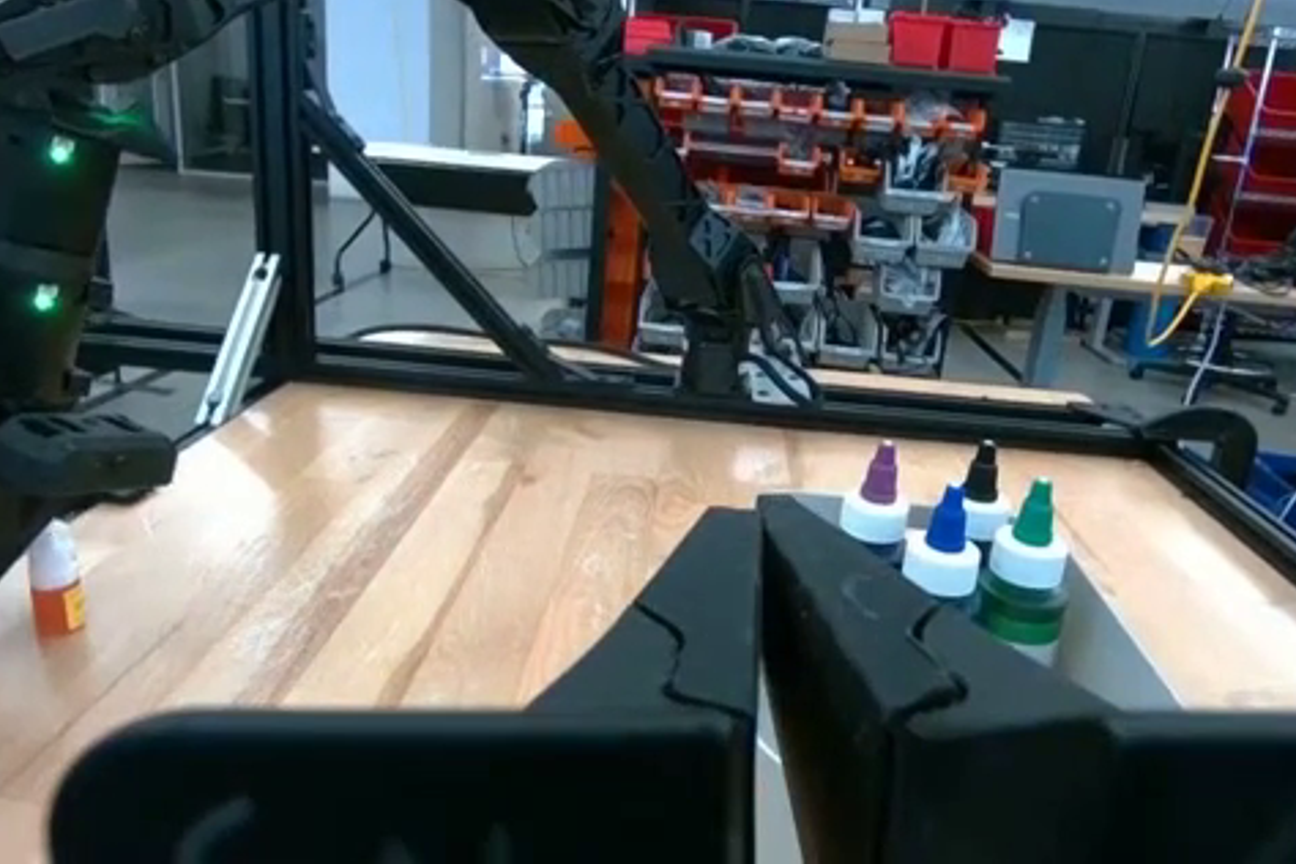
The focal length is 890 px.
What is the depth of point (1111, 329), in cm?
381.8
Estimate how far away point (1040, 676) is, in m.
0.062
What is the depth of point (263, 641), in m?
0.404
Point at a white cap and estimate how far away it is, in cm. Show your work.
Location: (1026, 564)
Opposite edges: (990, 553), (1066, 565)
Size in pixels = √((1066 - 990)² + (565 - 553)²) = 77 px
Real size ≈ 2.8 cm
Distance = focal length · real size / size in pixels = 890 · 2.8 / 77 = 32.4 cm
